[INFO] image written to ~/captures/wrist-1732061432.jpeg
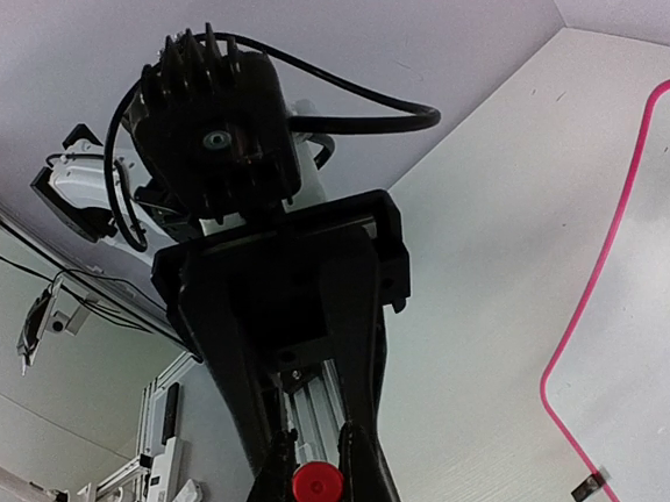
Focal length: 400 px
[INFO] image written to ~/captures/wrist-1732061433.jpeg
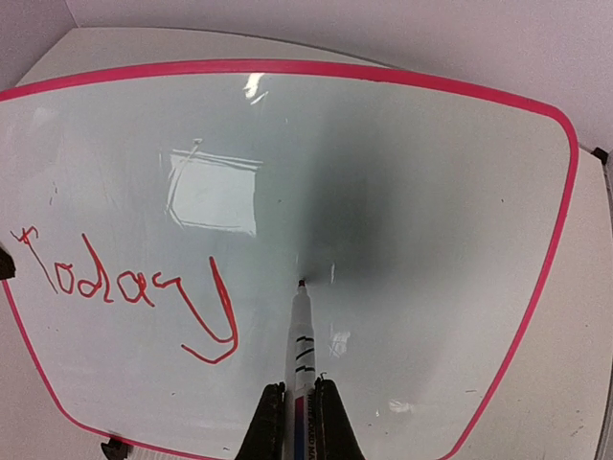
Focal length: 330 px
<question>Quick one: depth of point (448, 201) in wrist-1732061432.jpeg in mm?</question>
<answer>Its depth is about 618 millimetres.</answer>
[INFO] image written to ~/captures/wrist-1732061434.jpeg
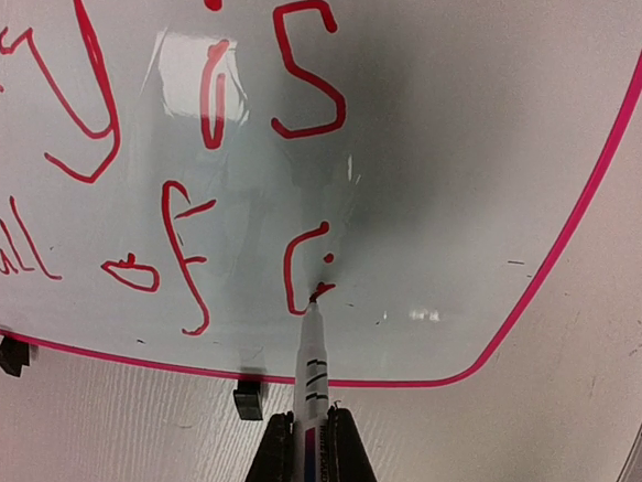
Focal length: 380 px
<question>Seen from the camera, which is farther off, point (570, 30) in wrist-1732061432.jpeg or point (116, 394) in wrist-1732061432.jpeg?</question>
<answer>Point (116, 394) in wrist-1732061432.jpeg, by depth.</answer>
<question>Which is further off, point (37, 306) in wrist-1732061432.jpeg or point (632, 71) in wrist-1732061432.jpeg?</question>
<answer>I think point (37, 306) in wrist-1732061432.jpeg.</answer>
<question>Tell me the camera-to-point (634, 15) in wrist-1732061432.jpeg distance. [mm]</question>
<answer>472 millimetres, roughly.</answer>
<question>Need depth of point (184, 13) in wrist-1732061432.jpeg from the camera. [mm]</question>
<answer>Looks like 523 millimetres.</answer>
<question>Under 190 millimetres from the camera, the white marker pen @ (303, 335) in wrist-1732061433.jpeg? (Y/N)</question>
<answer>Y.</answer>
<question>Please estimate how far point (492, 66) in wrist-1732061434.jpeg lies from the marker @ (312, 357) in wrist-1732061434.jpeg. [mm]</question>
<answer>About 106 millimetres, straight-line.</answer>
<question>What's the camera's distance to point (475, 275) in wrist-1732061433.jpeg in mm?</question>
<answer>Depth: 156 millimetres.</answer>
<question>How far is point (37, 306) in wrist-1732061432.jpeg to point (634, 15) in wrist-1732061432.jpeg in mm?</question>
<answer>1211 millimetres or so.</answer>
